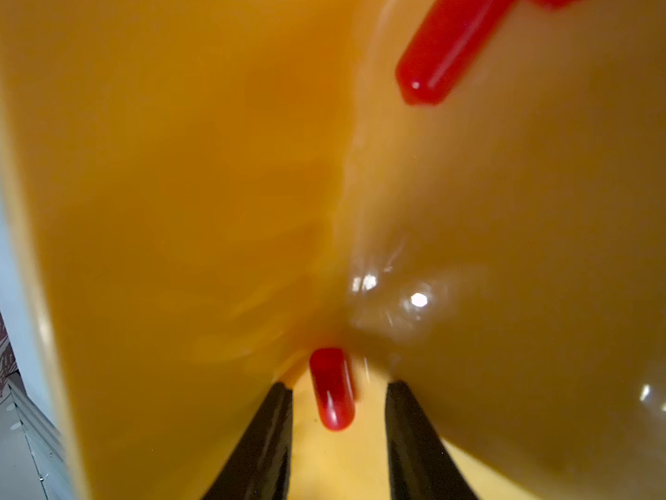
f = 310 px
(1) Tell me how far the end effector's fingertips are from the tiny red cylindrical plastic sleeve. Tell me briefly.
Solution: That's about 0.5 centimeters.
